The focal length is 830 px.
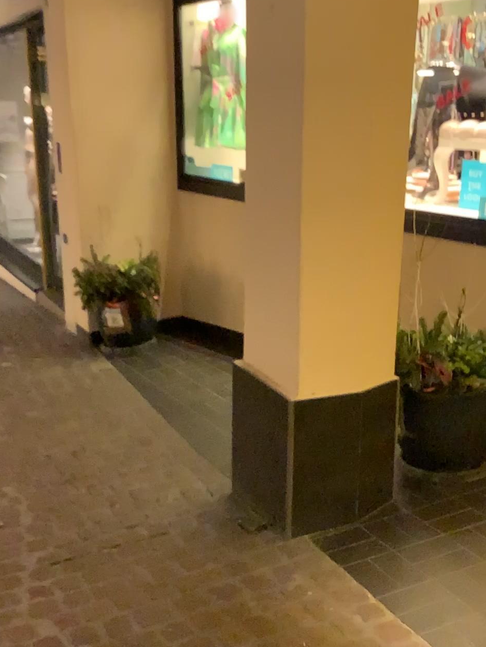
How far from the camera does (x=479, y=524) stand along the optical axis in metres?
2.75

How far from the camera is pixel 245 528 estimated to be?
287 centimetres

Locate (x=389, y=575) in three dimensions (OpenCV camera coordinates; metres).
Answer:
(0.45, 0.77, 2.50)

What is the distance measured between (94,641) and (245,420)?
101 centimetres

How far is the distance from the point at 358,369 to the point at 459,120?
145 centimetres

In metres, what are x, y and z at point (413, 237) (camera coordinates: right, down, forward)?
(0.60, -0.30, 2.94)

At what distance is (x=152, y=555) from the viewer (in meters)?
2.71

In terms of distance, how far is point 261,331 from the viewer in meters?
2.89

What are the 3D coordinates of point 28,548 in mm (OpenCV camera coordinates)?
(-739, 774, 2805)

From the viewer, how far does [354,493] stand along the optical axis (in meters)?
2.81

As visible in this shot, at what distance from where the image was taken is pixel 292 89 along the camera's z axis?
2.54 m

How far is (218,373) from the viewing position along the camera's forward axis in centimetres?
480

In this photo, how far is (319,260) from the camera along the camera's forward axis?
2.55 meters

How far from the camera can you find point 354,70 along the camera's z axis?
8.00 ft

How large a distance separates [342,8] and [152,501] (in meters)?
1.86

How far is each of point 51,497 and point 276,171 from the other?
1548 mm
